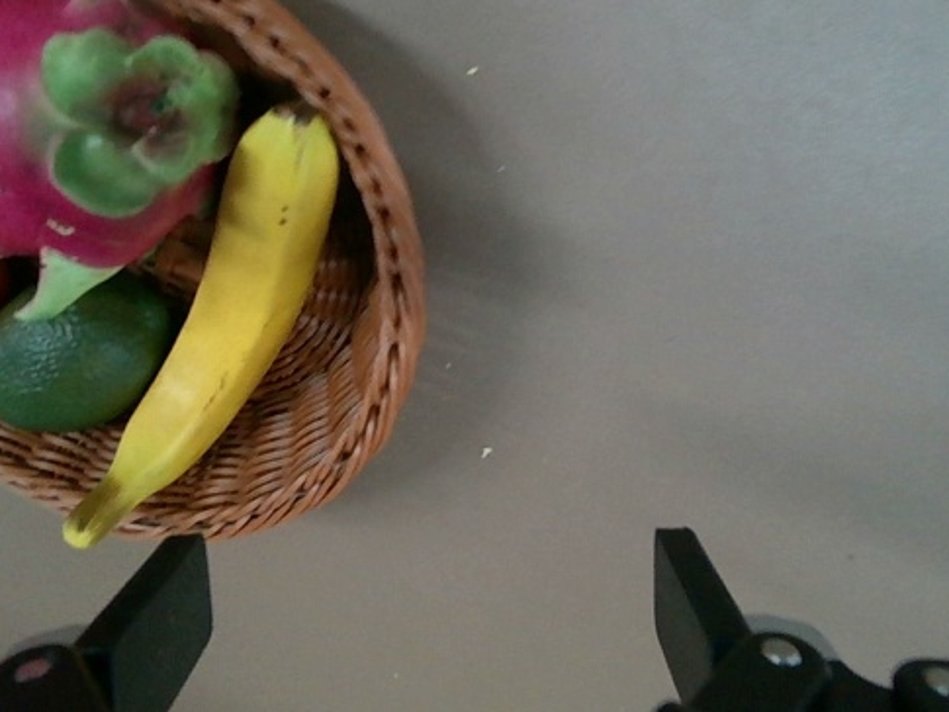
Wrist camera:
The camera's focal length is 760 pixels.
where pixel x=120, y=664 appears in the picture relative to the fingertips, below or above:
below
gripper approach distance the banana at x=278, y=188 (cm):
9.8
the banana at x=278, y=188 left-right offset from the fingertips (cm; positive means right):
-5.6
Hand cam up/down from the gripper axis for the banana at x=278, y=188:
up
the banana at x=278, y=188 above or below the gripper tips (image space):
above
